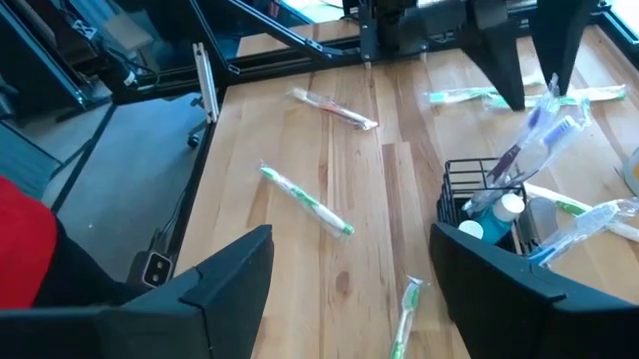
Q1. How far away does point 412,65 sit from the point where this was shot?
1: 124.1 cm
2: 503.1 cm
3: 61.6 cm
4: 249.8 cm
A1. 3: 61.6 cm

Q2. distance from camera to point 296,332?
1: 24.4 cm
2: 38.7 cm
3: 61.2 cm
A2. 2: 38.7 cm

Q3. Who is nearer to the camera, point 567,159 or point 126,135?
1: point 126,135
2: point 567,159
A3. 2: point 567,159

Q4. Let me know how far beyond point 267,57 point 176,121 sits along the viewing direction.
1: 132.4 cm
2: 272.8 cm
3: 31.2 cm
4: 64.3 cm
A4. 1: 132.4 cm

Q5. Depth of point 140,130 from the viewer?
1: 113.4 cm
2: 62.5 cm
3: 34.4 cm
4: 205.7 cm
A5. 4: 205.7 cm

